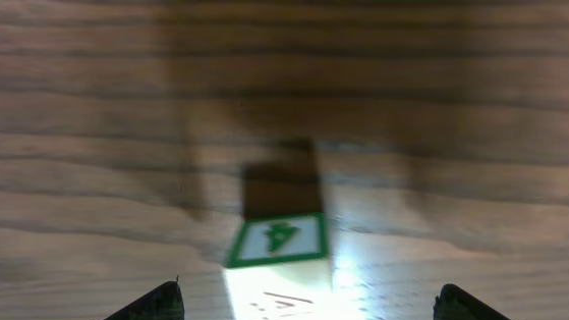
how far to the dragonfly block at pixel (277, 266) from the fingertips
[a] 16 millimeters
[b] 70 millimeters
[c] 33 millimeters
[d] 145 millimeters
a
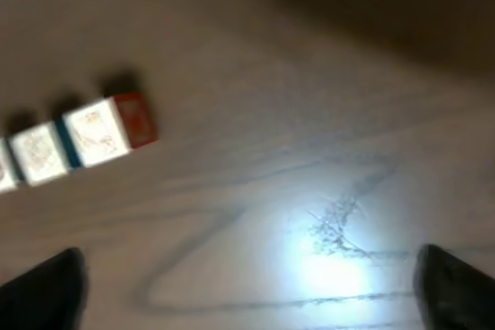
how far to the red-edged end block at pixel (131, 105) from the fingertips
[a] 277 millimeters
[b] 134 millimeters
b
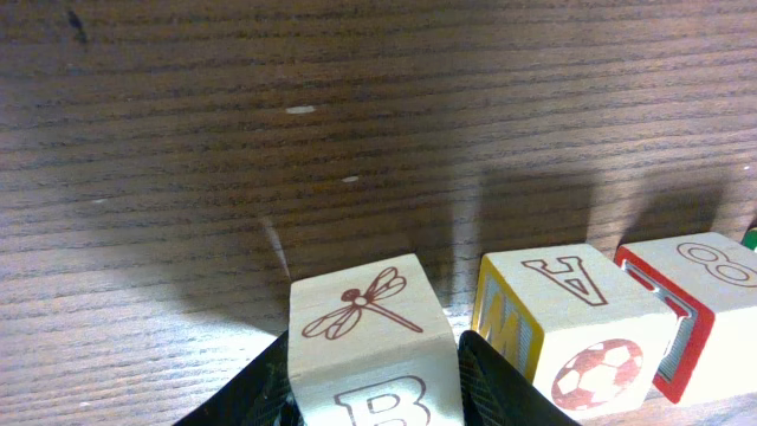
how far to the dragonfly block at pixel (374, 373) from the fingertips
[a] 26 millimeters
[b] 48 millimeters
a
